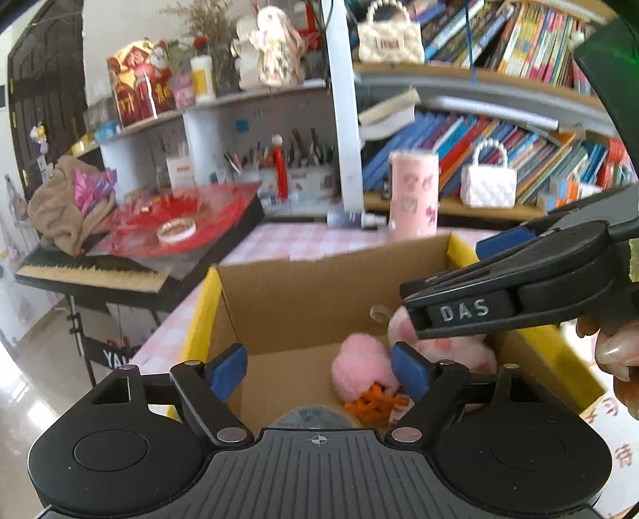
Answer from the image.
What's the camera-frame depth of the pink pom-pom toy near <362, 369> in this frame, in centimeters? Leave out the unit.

23.1

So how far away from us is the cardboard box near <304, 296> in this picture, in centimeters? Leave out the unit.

29.1

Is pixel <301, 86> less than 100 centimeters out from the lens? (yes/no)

yes

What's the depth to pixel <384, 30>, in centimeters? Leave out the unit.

40.9

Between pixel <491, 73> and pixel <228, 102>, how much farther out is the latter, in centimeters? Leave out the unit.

25.9

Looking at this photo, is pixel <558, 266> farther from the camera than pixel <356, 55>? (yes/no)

no

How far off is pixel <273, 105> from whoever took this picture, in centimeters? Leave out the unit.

81.0

